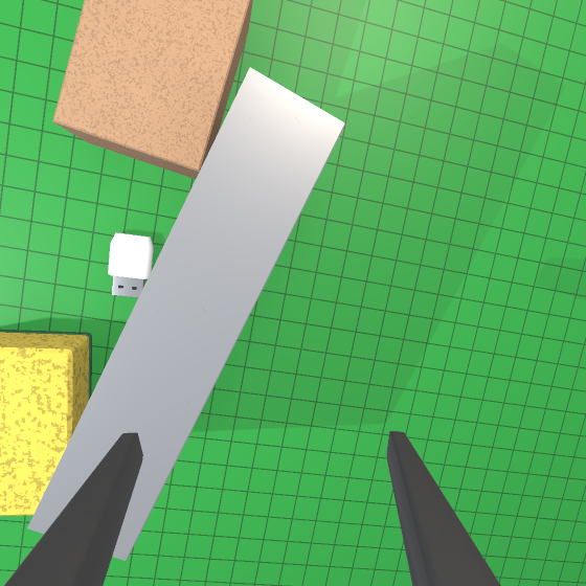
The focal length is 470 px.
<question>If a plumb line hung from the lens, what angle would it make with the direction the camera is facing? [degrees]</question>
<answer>12</answer>
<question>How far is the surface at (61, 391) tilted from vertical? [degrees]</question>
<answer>90</answer>
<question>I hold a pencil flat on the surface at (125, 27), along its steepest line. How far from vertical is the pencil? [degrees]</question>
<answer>90</answer>
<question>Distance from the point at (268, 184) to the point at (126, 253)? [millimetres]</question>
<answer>129</answer>
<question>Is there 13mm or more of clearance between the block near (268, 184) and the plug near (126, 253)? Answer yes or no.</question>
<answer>No.</answer>
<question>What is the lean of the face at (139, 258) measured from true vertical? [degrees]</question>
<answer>90</answer>
